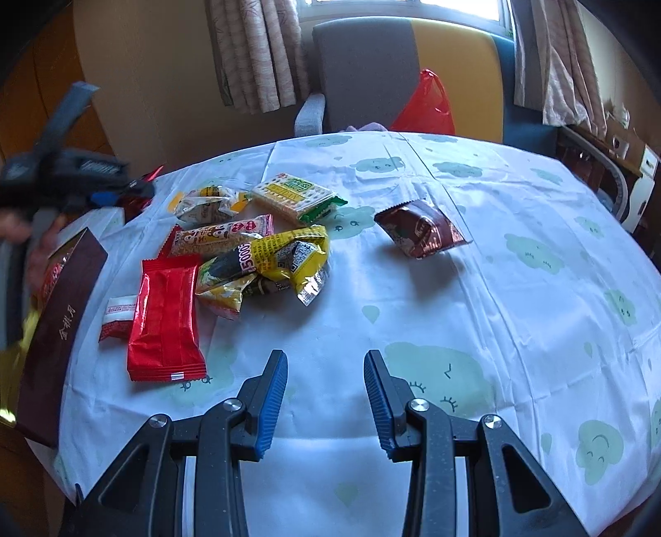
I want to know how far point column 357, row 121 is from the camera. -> 826 mm
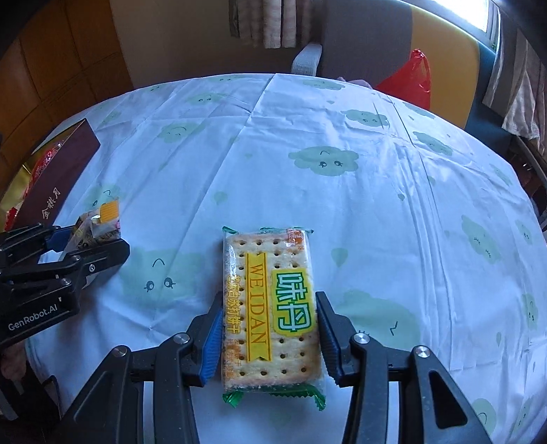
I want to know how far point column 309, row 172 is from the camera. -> 184 mm
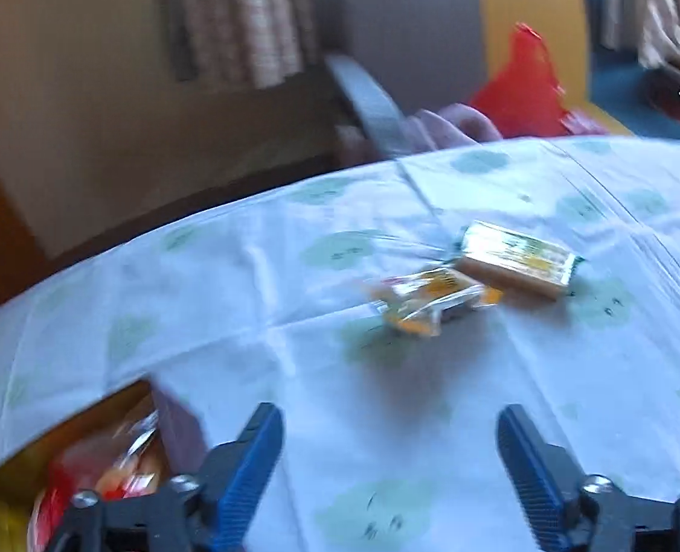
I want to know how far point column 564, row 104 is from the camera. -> 910 mm
